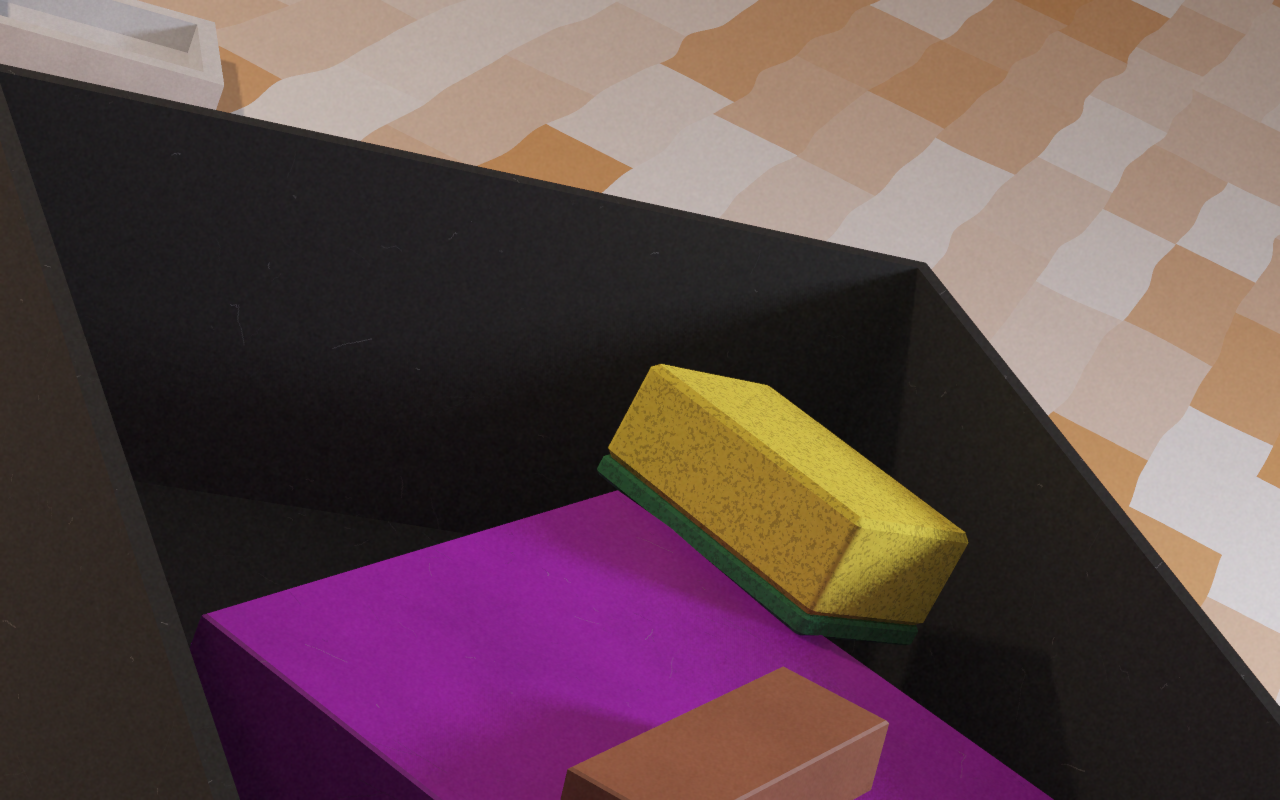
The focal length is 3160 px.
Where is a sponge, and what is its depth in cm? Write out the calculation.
Location: (782, 506)
Endpoints: (634, 398), (925, 616)
Apparent size = sqrt((925 - 634)^2 + (616 - 398)^2) = 364 px
Real size ≈ 10.0 cm
Depth = focal length * real size / apparent size = 3160 * 10.0 / 364 = 86.8 cm
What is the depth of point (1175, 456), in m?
1.245
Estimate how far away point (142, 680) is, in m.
0.630
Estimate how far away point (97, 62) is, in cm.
116.3
